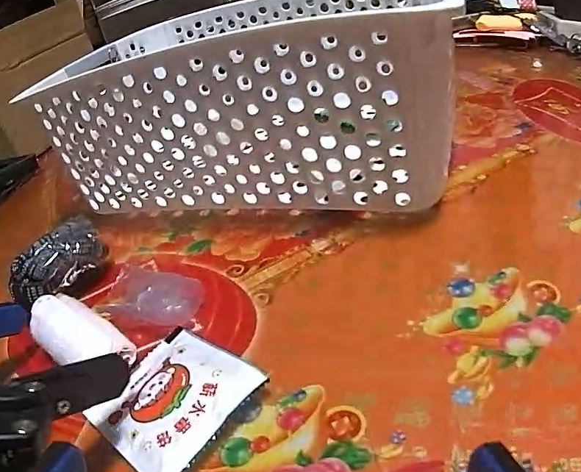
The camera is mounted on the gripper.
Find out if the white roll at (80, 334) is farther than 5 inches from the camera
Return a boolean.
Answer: True
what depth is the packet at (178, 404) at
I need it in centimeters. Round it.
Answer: About 17 centimeters.
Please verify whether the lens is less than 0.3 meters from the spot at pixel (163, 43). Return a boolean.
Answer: False
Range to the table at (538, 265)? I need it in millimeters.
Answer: About 209 millimeters.
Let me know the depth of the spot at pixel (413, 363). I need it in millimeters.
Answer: About 178 millimeters.
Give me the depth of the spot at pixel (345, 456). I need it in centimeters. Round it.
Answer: About 15 centimeters.
